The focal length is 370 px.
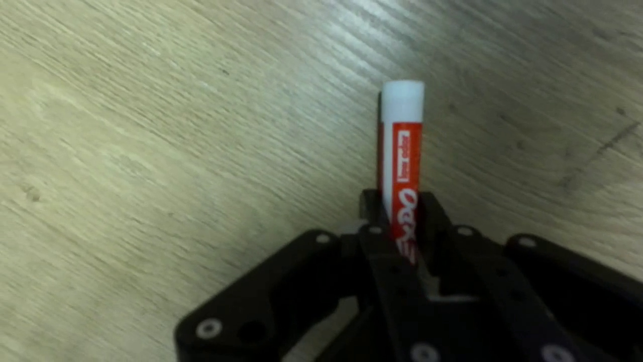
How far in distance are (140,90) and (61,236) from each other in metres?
0.085

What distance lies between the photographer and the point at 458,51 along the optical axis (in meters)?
0.170

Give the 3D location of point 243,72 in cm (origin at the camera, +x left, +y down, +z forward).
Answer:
(3.8, -5.2, 17.5)

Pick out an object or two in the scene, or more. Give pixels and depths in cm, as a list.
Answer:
- marker (403,156): 15.6 cm

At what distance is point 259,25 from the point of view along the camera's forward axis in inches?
6.77

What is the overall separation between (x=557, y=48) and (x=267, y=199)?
0.496 feet

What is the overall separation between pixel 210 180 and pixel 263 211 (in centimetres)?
3.0

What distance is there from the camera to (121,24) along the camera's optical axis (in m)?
0.173

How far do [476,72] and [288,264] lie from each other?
12.7cm

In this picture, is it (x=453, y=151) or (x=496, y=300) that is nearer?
(x=496, y=300)

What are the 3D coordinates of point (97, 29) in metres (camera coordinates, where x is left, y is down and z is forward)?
(0.107, -0.072, 0.174)

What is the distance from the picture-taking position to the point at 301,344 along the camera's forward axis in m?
0.195

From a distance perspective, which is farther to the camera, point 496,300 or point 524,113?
point 524,113

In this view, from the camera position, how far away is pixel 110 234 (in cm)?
18.5

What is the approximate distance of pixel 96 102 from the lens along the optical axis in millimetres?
178

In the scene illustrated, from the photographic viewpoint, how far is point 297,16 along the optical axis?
17.1 cm

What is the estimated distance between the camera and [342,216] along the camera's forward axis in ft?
0.594
